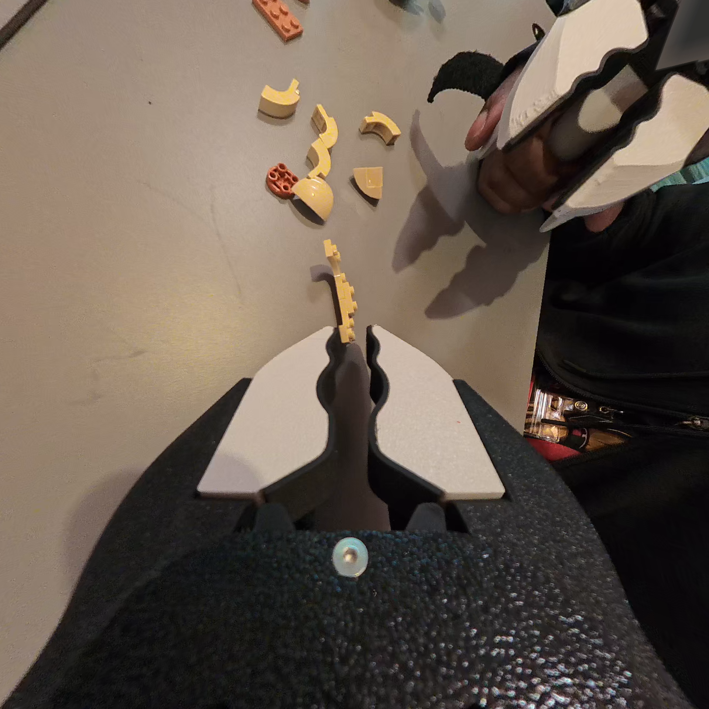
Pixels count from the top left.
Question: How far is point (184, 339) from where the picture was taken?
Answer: It's about 12.0 cm away.

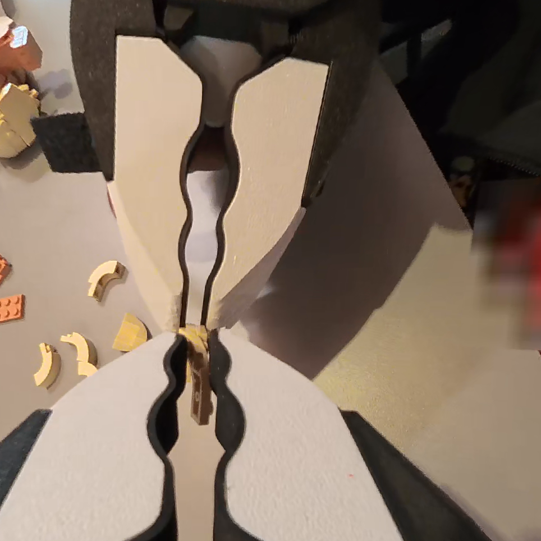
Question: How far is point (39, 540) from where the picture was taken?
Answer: It's about 5.6 cm away.

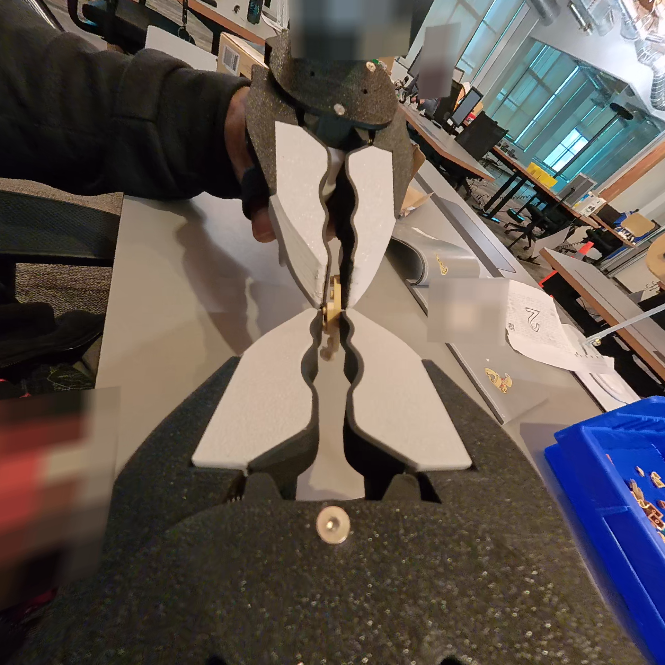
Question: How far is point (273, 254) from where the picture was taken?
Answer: It's about 28.1 cm away.

